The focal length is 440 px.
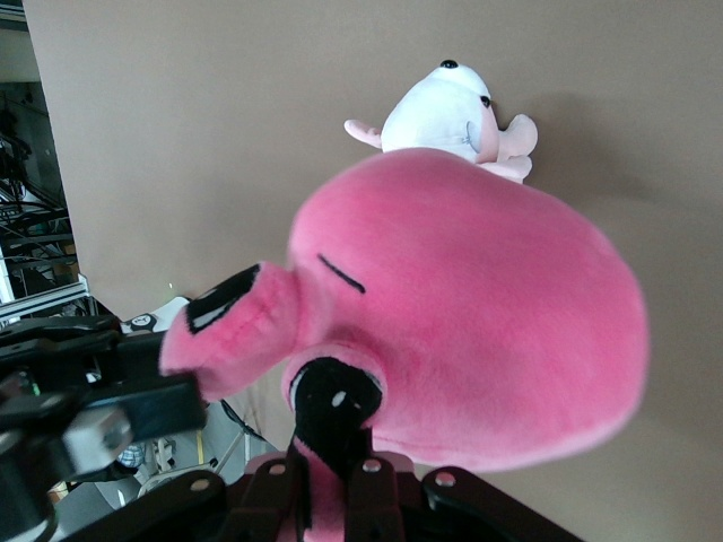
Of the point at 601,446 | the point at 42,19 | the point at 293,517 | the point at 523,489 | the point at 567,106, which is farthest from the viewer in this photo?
the point at 42,19

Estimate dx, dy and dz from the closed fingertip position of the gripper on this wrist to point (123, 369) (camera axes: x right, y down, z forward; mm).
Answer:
(-124, -5, 80)

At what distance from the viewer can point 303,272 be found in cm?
15.6

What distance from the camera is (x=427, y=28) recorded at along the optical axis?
1.643 ft

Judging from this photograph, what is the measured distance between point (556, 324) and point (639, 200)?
1.174ft

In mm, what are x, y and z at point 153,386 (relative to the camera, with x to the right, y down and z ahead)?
(-86, 46, 176)

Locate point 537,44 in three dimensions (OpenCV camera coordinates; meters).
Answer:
(0.175, -0.231, 0.438)

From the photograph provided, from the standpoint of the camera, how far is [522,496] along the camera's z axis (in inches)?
23.90

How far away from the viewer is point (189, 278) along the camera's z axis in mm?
1005

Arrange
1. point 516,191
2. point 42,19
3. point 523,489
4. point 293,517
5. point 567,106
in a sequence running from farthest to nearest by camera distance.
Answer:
1. point 42,19
2. point 523,489
3. point 567,106
4. point 516,191
5. point 293,517

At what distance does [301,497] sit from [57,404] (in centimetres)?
12.8

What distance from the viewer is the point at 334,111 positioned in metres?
0.614

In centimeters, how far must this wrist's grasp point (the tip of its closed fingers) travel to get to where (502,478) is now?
55.3

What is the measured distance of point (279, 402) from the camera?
920 millimetres

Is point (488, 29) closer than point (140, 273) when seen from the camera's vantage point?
Yes

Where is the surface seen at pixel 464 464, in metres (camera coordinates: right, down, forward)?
(0.036, 0.069, 0.157)

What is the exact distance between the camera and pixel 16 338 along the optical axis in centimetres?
25.6

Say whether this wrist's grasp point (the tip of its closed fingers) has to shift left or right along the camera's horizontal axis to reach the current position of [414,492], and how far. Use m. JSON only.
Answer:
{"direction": "right", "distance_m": 0.024}

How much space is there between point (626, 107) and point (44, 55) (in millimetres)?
1379

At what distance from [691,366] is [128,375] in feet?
1.645

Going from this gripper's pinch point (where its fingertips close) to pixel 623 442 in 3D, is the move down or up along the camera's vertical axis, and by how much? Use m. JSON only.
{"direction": "down", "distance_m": 0.136}

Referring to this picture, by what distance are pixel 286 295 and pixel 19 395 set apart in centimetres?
16.0

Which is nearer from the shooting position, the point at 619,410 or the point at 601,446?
the point at 619,410

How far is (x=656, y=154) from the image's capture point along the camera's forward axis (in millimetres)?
403

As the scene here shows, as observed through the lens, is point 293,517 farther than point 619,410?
No

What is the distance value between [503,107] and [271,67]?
1.228ft

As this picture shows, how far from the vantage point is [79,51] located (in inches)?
40.26
